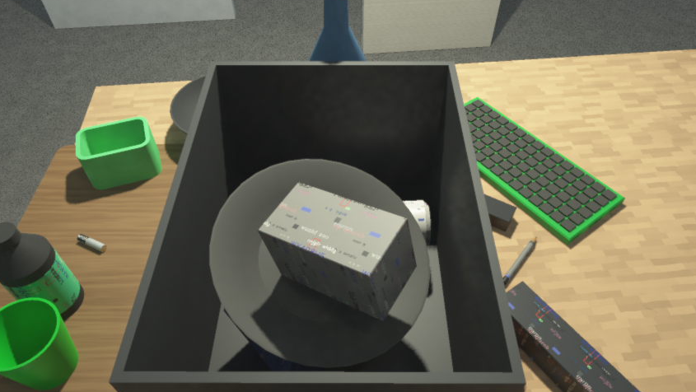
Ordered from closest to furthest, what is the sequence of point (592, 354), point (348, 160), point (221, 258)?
point (221, 258)
point (592, 354)
point (348, 160)

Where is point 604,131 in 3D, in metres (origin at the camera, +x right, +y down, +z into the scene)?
(0.437, -0.110, 0.877)

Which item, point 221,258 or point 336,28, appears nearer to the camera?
point 221,258

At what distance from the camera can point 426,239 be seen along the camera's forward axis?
2.105 ft

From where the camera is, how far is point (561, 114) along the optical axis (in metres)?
0.906

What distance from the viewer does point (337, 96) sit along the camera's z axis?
66.7cm

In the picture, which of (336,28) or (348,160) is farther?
(348,160)

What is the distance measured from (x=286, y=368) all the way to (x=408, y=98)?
0.363 m

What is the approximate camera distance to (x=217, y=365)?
1.988 feet

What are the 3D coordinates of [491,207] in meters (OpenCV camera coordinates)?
(0.204, 0.017, 0.736)

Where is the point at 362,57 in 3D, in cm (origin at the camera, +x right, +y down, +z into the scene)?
(1.8, -18.4, 68.3)

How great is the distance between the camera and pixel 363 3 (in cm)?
194.4

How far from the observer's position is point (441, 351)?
61.5 cm

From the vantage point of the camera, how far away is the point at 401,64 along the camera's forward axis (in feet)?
2.068

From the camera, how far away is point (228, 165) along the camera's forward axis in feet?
2.286

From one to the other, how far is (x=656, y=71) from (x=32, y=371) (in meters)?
1.109

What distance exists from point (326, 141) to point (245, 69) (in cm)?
15.2

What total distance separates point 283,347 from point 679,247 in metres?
0.578

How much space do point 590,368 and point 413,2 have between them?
1666 mm

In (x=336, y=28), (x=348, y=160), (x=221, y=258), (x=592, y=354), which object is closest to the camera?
(x=221, y=258)

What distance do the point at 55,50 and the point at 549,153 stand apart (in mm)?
2082

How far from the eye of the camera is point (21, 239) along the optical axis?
572 millimetres

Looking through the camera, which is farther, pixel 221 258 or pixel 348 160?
pixel 348 160
